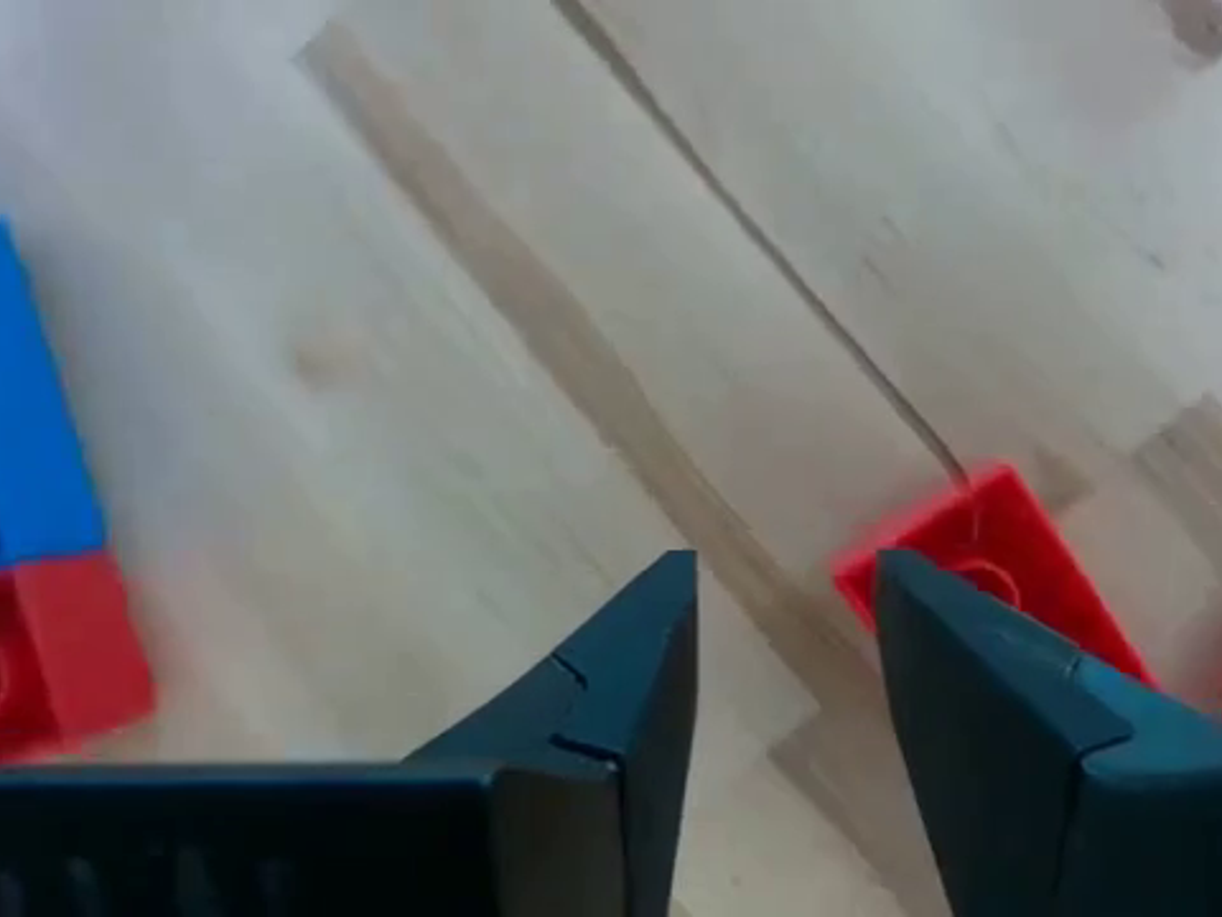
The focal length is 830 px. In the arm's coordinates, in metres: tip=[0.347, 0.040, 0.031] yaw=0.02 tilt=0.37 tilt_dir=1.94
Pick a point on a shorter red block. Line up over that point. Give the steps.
Shorter red block: pixel (34, 673)
Going straight down, the gripper lands at: (818, 554)
Error right in the image ≈ -0.131 m
Error up in the image ≈ -0.019 m
Image right, in the arm's axes = (cos(yaw), sin(yaw)) = (cos(0.02), sin(0.02)) = (1.000, 0.020)
Image up, in the arm's axes = (-sin(yaw), cos(yaw)) = (-0.020, 1.000)
Move = error right × image right + error up × image up = -0.131 × (1.000, 0.020) + (-0.019) × (-0.020, 1.000) = (-0.131, -0.022) m
New position = tip + move = (0.347, 0.040) + (-0.131, -0.022) = (0.216, 0.018) m
Distance to move = √((-0.131)² + (-0.022)²) = 0.133 m
Already lined up (within 0.02 m)? 0.133 ≥ 0.02, so no
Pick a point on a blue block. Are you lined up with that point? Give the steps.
Blue block: pixel (6, 487)
Going straight down, the gripper lands at: (818, 554)
Error right in the image ≈ -0.134 m
Error up in the image ≈ 0.012 m
Image right, in the arm's axes = (cos(yaw), sin(yaw)) = (cos(0.02), sin(0.02)) = (1.000, 0.020)
Image up, in the arm's axes = (-sin(yaw), cos(yaw)) = (-0.020, 1.000)
Move = error right × image right + error up × image up = -0.134 × (1.000, 0.020) + 0.012 × (-0.020, 1.000) = (-0.134, 0.009) m
New position = tip + move = (0.347, 0.040) + (-0.134, 0.009) = (0.213, 0.049) m
Distance to move = √((-0.134)² + 0.009²) = 0.134 m
Lined up (within 0.02 m)? 0.134 ≥ 0.02, so no
